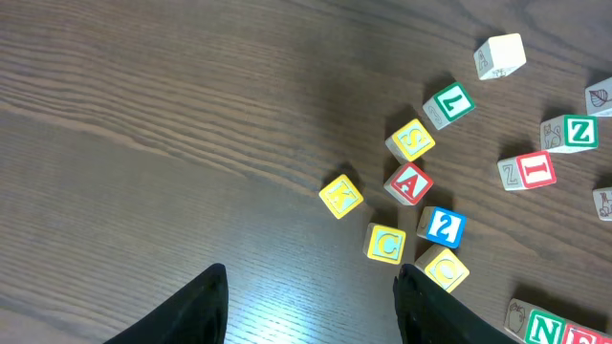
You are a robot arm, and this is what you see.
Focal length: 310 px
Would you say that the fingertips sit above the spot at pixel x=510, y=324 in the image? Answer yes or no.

yes

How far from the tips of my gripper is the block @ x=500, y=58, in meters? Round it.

0.30

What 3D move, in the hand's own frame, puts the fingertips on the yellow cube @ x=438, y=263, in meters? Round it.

right by 0.12; down by 0.12; forward by 0.14

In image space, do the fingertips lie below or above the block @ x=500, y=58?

below

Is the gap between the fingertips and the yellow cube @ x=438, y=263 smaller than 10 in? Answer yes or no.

yes

